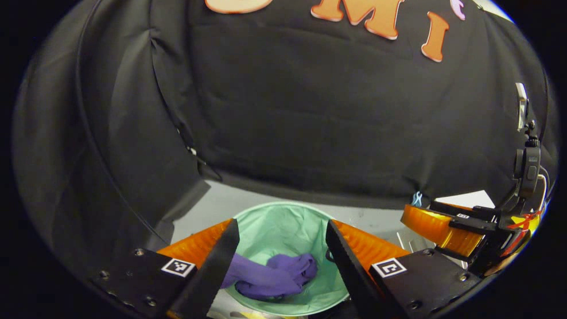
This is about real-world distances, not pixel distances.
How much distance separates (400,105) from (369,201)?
2.376 ft

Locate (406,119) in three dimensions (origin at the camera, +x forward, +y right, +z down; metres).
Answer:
(0.660, 0.545, -0.188)

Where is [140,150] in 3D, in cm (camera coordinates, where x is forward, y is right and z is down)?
(55.9, -55.7, -2.5)

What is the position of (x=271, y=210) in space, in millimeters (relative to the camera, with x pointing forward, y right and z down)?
(527, -36, 174)

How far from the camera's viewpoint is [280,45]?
20.67 inches

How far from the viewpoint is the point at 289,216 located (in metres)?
0.556

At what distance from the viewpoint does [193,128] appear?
0.769 meters

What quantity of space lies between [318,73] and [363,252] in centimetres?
65.4

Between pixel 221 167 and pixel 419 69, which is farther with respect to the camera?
pixel 221 167

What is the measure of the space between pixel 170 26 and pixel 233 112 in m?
0.531

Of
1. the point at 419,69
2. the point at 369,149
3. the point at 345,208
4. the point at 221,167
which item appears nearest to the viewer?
the point at 419,69

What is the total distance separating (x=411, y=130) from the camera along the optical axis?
68.7cm

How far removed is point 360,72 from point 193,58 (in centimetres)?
65.6

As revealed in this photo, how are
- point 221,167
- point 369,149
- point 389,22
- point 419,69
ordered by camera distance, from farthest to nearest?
point 221,167
point 369,149
point 419,69
point 389,22

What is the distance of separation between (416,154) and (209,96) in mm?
1028

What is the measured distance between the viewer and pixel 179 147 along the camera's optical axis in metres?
0.757

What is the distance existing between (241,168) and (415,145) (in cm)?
89.7

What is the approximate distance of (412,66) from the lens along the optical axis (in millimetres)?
511

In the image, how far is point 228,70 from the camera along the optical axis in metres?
0.598

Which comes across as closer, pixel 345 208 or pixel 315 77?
pixel 315 77

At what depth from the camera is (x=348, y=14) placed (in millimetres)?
417

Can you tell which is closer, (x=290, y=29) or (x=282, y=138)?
(x=290, y=29)

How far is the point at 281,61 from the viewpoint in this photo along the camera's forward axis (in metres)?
0.568
